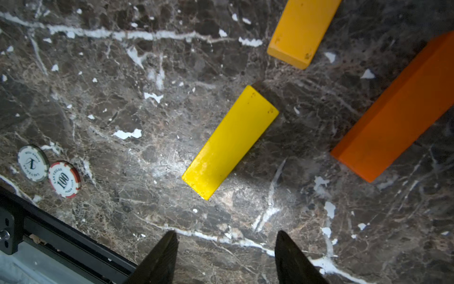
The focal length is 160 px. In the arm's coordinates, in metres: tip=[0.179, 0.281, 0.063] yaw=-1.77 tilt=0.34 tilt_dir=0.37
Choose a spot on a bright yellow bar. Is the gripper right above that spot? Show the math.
Bright yellow bar: at (251, 114)
Going straight down, the gripper lands at: (236, 193)
Offset right in the image ≈ 0.011 m
Offset up in the image ≈ 0.067 m
Image right, in the arm's axes = (cos(yaw), sin(yaw)) = (cos(-1.77), sin(-1.77)) = (-0.198, -0.980)
Image up, in the arm's axes = (-sin(yaw), cos(yaw)) = (0.980, -0.198)
Move = offset right * image right + offset up * image up = 0.011 * (-0.198, -0.980) + 0.067 * (0.980, -0.198) = (0.063, -0.024) m
New position = tip + move = (0.179, 0.281) + (0.063, -0.024) = (0.242, 0.257) m
Length of the move = sqrt(0.063^2 + (-0.024)^2) = 0.067 m
Lined up (within 0.02 m)? 0.067 >= 0.02, so no
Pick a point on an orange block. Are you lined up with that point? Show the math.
Orange block: at (377, 149)
Going straight down, the gripper lands at: (236, 193)
Offset right in the image ≈ 0.096 m
Offset up in the image ≈ 0.046 m
Image right, in the arm's axes = (cos(yaw), sin(yaw)) = (cos(-1.77), sin(-1.77)) = (-0.198, -0.980)
Image up, in the arm's axes = (-sin(yaw), cos(yaw)) = (0.980, -0.198)
Move = offset right * image right + offset up * image up = 0.096 * (-0.198, -0.980) + 0.046 * (0.980, -0.198) = (0.026, -0.103) m
New position = tip + move = (0.179, 0.281) + (0.026, -0.103) = (0.205, 0.178) m
Length of the move = sqrt(0.026^2 + (-0.103)^2) = 0.106 m
Lined up (within 0.02 m)? 0.106 >= 0.02, so no
